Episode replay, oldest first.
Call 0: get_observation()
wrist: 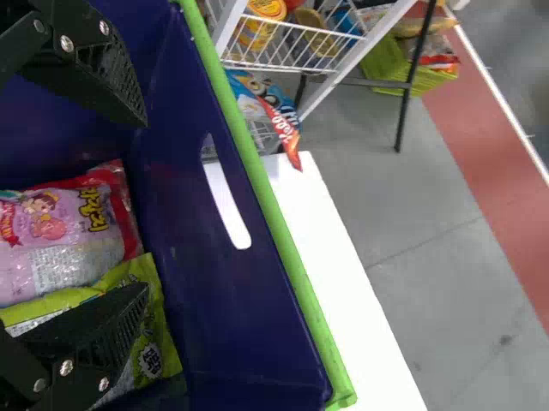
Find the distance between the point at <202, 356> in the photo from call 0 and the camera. 40.3 cm.
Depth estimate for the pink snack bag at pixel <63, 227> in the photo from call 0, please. 40.0 cm.
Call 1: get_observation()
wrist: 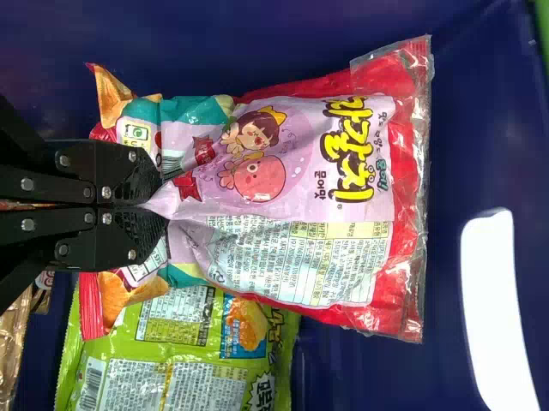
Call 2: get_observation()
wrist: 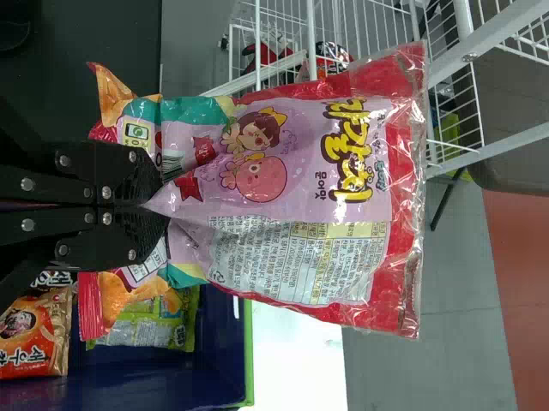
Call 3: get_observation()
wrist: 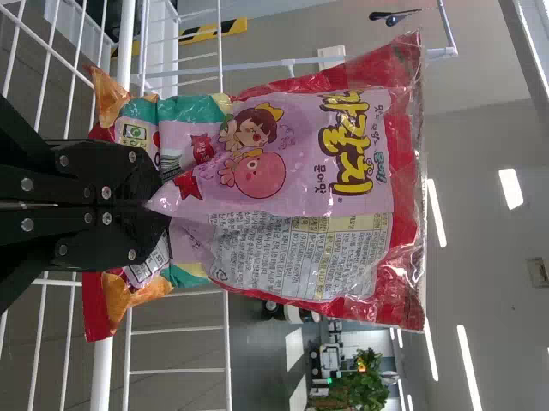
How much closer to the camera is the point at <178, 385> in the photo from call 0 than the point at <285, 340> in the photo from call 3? 507.2 cm.
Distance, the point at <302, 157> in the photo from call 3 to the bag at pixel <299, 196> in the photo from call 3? 2.0 cm.
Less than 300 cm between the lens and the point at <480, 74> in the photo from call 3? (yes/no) Yes.
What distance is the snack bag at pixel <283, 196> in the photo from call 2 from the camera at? 16.3 cm.
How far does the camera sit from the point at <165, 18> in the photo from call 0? 31.0 cm.
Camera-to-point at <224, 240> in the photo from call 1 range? 17.9 cm.
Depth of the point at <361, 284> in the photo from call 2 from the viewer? 19.1 cm.
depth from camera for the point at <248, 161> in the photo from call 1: 17.2 cm.
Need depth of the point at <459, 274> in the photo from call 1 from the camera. 19.9 cm.
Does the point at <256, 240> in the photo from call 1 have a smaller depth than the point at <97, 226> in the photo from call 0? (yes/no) Yes.
